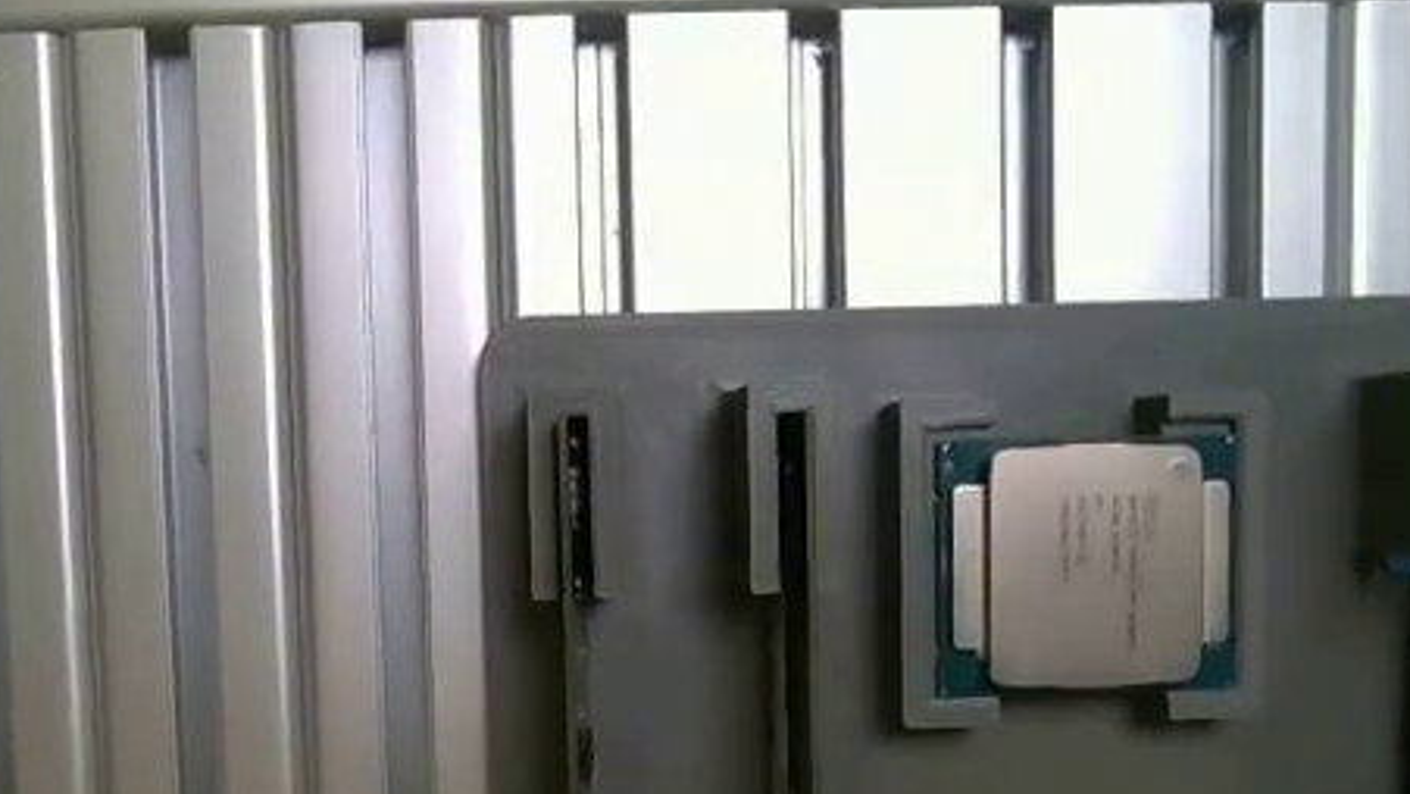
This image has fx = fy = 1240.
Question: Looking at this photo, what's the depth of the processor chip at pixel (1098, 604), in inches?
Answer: It's 8 inches away.

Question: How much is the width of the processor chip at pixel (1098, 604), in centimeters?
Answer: That'd be about 4 centimeters.

